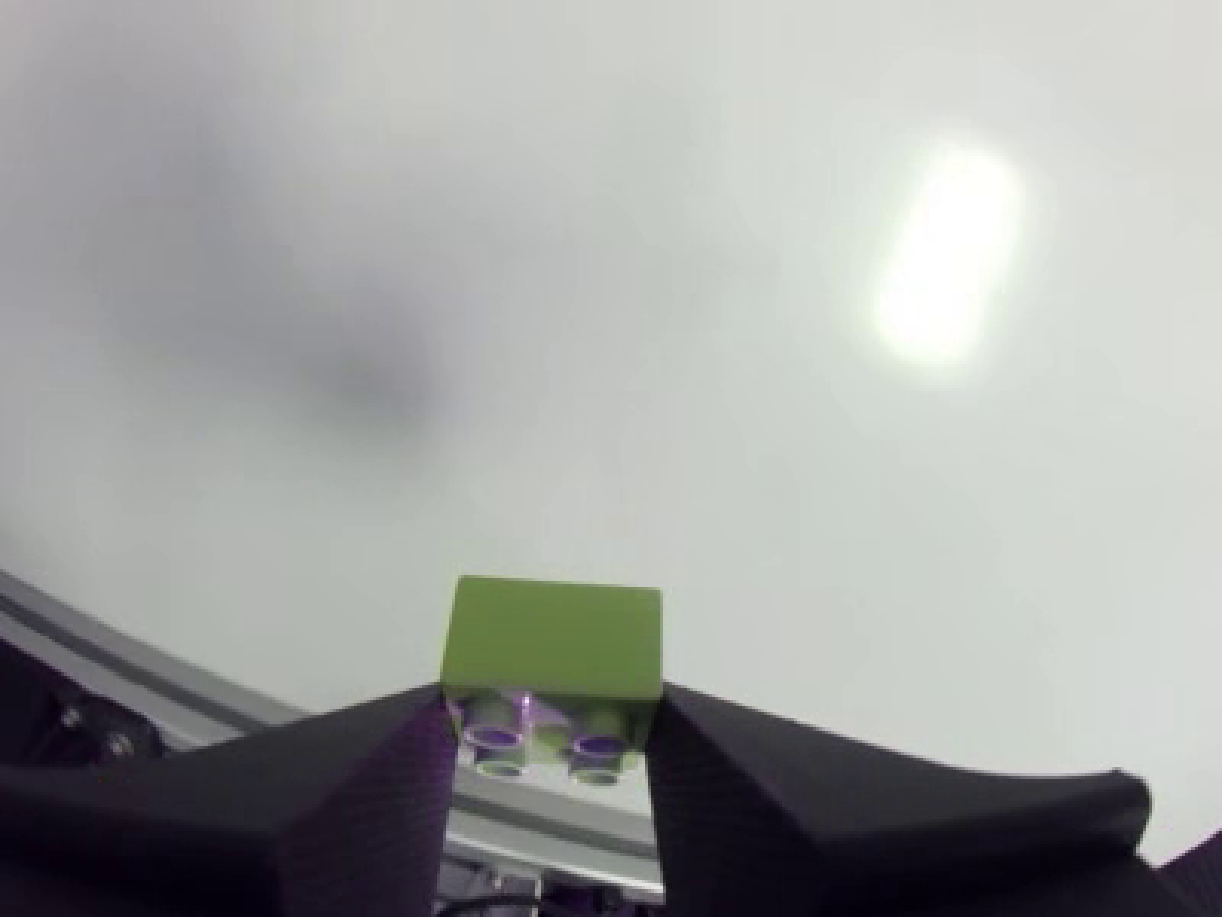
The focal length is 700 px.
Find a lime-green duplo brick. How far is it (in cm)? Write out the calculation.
Position in the image: (554, 646)
Edges: (442, 671), (661, 689)
Apparent size = sqrt((661 - 442)^2 + (689 - 671)^2) = 220 px
Actual size: about 3.2 cm
Distance = focal length * actual size / apparent size = 700 * 3.2 / 220 = 10.2 cm
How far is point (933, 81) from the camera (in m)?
0.151
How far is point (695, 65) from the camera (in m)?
0.161
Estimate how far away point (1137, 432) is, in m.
0.188
